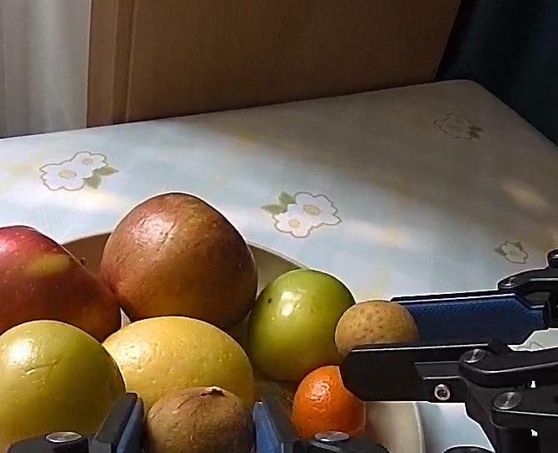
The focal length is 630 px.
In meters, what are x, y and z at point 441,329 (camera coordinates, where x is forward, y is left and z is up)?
(0.220, -0.059, -0.036)

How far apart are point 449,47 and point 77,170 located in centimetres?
39.4

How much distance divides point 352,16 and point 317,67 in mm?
52

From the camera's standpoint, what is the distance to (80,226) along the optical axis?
1.069 ft

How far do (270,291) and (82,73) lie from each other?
14.28 inches

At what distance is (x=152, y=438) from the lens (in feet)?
0.437

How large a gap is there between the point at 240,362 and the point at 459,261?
7.91 inches

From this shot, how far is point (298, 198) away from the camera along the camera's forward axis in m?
0.385

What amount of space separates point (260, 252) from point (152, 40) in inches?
7.72

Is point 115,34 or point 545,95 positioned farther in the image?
point 545,95

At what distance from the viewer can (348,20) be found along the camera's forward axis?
488mm

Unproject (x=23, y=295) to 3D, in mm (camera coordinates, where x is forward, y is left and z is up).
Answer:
(208, 90, -24)

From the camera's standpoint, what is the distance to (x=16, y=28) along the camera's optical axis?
2.634 feet

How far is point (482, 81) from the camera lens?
599mm

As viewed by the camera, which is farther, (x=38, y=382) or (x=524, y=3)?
(x=524, y=3)

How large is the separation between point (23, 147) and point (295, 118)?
0.197 metres

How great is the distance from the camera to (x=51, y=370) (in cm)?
16.1

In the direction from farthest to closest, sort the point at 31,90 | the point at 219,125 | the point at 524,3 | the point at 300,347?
the point at 31,90 → the point at 524,3 → the point at 219,125 → the point at 300,347

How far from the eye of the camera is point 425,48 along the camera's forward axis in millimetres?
555

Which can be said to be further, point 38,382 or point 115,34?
point 115,34

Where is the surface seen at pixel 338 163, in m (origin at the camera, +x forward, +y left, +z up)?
(0.424, -0.040, 0.042)

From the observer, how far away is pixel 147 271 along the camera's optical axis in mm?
243

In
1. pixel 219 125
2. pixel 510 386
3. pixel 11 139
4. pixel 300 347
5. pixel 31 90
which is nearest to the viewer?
pixel 510 386
